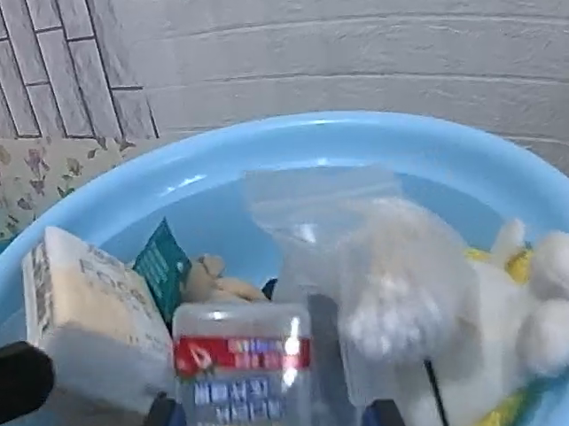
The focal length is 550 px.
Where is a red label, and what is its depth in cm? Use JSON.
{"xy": [198, 355], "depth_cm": 15.2}
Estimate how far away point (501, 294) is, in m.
0.181
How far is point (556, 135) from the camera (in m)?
0.592
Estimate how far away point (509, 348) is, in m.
0.167
